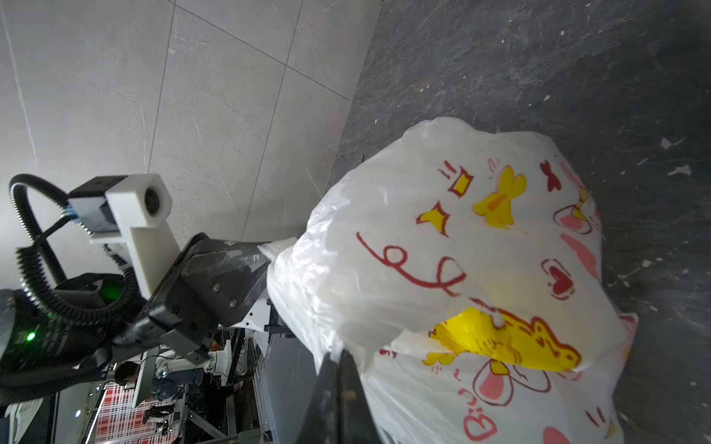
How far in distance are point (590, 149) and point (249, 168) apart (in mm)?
670

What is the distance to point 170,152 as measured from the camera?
1.961 feet

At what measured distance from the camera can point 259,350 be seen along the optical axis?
922mm

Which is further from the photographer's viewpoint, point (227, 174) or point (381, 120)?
point (227, 174)

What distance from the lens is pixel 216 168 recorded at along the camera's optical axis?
0.649m

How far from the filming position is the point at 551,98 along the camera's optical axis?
0.916 ft

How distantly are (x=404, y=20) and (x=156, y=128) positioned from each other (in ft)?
1.960

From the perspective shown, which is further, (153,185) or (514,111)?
(514,111)

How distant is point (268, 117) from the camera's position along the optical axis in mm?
666

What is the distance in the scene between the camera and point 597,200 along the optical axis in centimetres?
23.4

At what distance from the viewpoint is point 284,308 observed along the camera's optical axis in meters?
0.127

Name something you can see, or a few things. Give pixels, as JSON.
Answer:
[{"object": "big yellow bubble", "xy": [507, 341]}]

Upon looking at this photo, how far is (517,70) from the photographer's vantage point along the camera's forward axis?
316 mm

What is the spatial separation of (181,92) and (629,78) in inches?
28.96

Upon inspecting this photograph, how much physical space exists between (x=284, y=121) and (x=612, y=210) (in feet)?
2.170

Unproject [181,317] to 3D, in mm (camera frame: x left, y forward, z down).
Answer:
(125, 194, 69)

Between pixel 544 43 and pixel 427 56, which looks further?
pixel 427 56

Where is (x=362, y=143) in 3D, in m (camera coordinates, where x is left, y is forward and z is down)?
(-0.048, 0.598, -0.178)
